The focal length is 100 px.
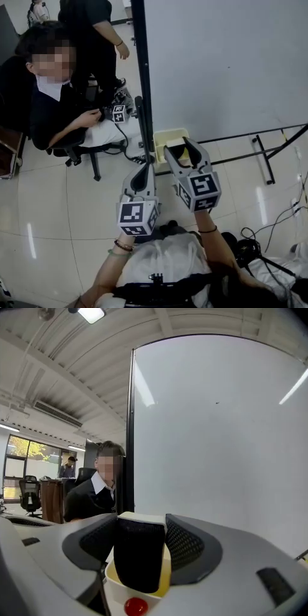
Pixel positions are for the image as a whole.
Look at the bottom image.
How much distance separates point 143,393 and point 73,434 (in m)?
3.953

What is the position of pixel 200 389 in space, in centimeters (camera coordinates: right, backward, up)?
(11.7, -19.2, 17.0)

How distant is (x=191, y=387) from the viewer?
7.85 inches

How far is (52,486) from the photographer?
86.9cm

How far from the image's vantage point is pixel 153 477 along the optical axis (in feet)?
0.621

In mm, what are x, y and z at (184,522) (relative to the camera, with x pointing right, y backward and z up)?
(29, -79, -55)

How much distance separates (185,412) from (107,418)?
3179 mm

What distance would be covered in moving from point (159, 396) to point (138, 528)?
0.271 meters

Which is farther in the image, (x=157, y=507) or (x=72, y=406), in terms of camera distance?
(x=72, y=406)

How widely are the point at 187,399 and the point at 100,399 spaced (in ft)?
8.419

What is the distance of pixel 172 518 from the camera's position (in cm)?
9.1

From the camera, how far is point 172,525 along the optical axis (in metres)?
0.085

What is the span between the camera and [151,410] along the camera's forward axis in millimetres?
216

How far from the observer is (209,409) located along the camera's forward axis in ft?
0.592

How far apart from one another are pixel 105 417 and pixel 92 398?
0.946 metres

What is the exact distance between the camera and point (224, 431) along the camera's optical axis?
16.6 centimetres

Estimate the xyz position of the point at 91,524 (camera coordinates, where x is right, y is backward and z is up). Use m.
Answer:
(-0.051, -0.061, -0.054)

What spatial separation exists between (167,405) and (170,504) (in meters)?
0.216

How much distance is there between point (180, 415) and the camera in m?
0.195

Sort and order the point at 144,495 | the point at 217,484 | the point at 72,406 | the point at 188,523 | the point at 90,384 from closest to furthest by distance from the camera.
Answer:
the point at 188,523 < the point at 217,484 < the point at 144,495 < the point at 90,384 < the point at 72,406

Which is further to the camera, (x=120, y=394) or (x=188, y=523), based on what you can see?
(x=120, y=394)

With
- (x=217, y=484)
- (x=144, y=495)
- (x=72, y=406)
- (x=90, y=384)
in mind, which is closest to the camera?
(x=217, y=484)

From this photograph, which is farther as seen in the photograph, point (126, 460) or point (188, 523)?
point (126, 460)
